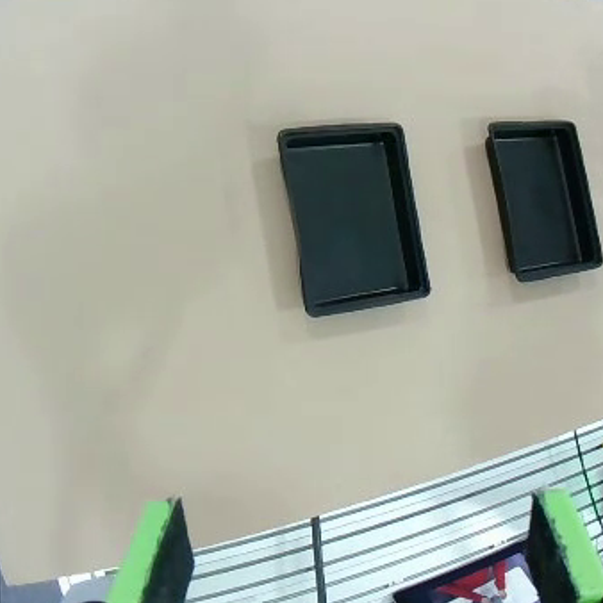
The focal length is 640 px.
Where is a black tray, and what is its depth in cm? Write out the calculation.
Location: (534, 157)
Edges: (529, 124), (558, 273)
Apparent size = √((558 - 529)² + (273 - 124)²) = 152 px
True size ≈ 18.7 cm
Depth = focal length × true size / apparent size = 640 × 18.7 / 152 = 78.7 cm
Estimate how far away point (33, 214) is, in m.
0.548
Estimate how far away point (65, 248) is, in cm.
55.9
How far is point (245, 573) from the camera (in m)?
0.737
